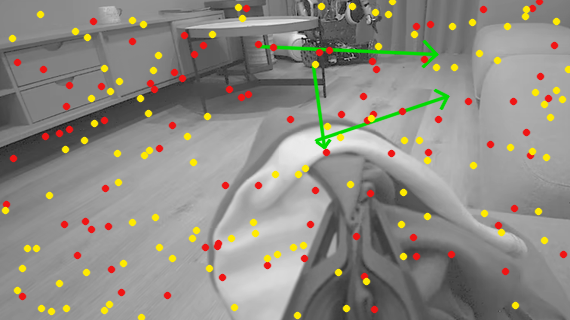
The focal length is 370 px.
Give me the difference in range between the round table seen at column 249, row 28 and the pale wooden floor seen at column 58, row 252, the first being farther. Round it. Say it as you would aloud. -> Eighty-four centimetres.
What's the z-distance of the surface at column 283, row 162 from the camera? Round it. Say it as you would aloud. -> Twelve centimetres.
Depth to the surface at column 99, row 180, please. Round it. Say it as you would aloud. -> One hundred fifty-five centimetres.
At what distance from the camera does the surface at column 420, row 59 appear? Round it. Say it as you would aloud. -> Three hundred twenty-four centimetres.
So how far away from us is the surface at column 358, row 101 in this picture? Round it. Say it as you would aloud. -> Two hundred nineteen centimetres.
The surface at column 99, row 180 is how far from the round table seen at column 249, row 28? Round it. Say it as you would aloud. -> One hundred one centimetres.
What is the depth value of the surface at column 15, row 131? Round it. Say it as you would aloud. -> One hundred sixty-six centimetres.
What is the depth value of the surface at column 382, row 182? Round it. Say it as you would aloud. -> Twelve centimetres.
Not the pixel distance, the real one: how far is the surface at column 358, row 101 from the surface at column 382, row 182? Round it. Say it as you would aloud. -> Two hundred fourteen centimetres.
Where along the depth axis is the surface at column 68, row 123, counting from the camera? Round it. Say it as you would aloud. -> Two hundred thirty-two centimetres.
